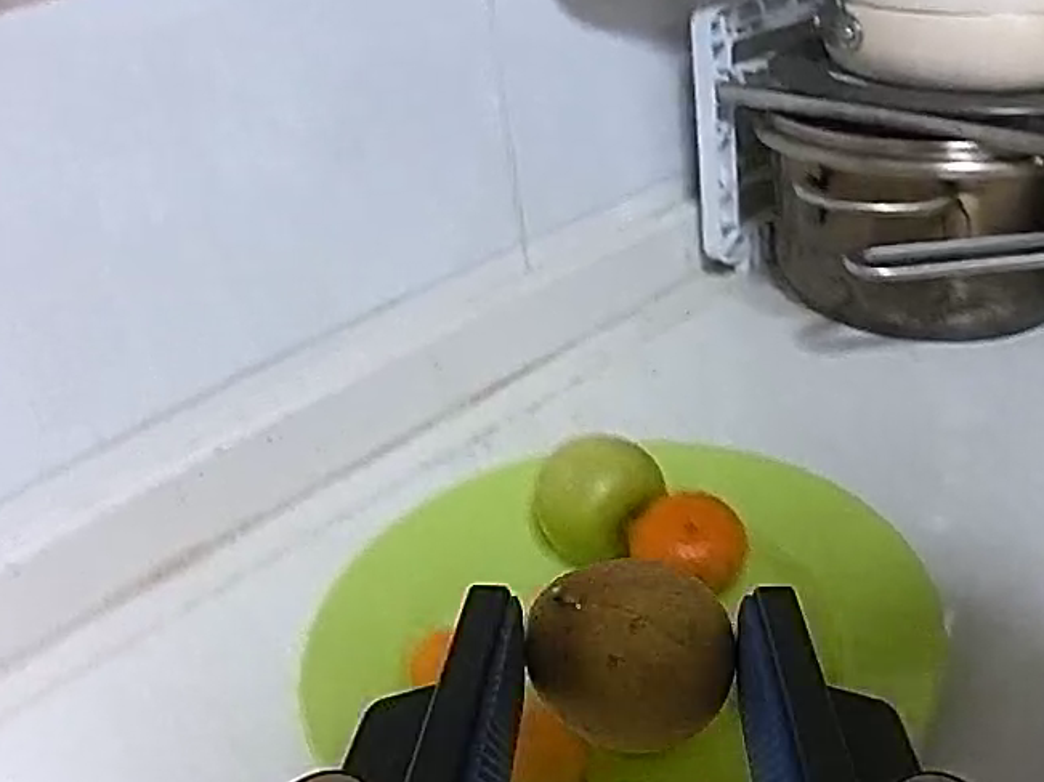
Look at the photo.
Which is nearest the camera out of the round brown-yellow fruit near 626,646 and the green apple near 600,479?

round brown-yellow fruit

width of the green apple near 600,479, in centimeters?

4.0

